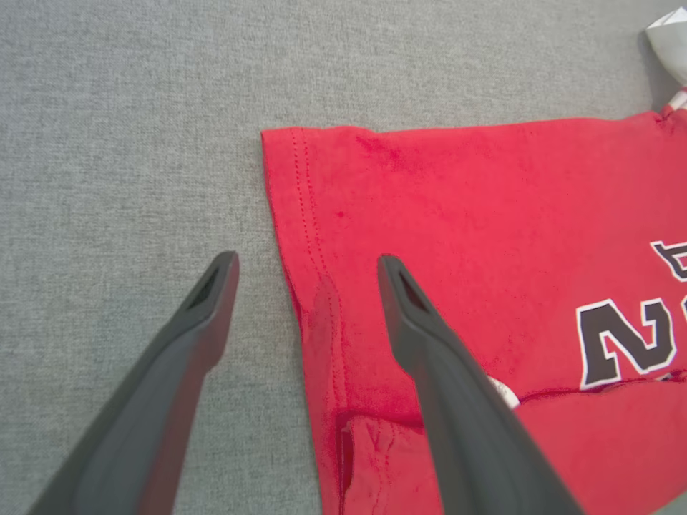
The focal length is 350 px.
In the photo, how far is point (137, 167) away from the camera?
5.13 inches

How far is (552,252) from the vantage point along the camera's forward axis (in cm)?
19.9

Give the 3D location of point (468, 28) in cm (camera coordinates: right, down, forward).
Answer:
(7.2, -13.2, 20.5)

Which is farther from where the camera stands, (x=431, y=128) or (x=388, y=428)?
(x=431, y=128)

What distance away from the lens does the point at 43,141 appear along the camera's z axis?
4.69 inches

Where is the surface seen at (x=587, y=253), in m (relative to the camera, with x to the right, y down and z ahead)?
(0.132, -0.002, 0.207)

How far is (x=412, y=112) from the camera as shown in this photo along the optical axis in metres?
0.181

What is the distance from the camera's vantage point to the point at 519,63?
214 mm

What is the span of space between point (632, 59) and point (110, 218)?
34.3cm

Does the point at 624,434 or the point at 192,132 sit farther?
the point at 624,434

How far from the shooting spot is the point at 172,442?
0.063 m

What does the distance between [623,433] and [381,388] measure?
0.130m

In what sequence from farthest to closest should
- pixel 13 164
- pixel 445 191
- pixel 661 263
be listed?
pixel 661 263 → pixel 445 191 → pixel 13 164

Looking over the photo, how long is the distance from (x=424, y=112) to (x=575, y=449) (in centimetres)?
17.6

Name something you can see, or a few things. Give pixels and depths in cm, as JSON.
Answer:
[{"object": "garment", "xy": [484, 214], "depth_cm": 18.7}]

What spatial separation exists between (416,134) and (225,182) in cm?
9.7

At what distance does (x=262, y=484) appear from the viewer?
0.138 m

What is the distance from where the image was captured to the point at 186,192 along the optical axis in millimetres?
136
